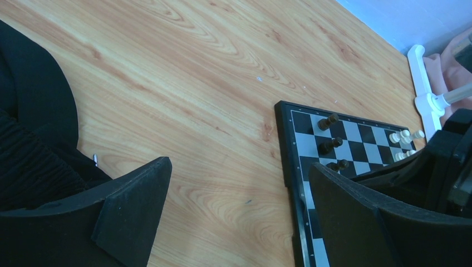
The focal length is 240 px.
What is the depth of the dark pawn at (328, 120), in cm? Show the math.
Real size ≈ 2.9 cm
Opposite edges: (319, 127), (337, 114)
Size in the image = √((337 - 319)² + (127 - 114)²) = 22 px
Depth = focal length · real size / size in the image = 240 · 2.9 / 22 = 31.6 cm
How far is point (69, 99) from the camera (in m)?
0.19
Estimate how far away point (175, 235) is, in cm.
21.7
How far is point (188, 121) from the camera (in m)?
0.27
